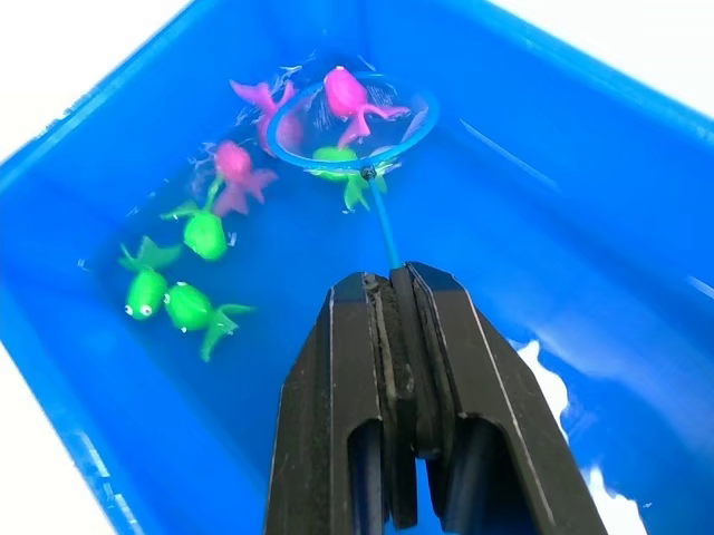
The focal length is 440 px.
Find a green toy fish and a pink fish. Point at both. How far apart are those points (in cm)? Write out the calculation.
Green toy fish: at (204, 236), depth ≈ 19.8 cm
Pink fish: at (243, 181), depth ≈ 21.1 cm
Gap across the image ≈ 3.1 cm
Depth gap = 21.1 − 19.8 = 1.3 cm
Distance = √(gap across the image² + depth gap²) = √(3.1² + 1.3²) = 3.4 cm
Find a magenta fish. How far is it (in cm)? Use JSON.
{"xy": [259, 95], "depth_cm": 21.5}
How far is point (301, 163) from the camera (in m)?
0.188
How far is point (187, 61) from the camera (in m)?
0.187
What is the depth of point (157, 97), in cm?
18.6
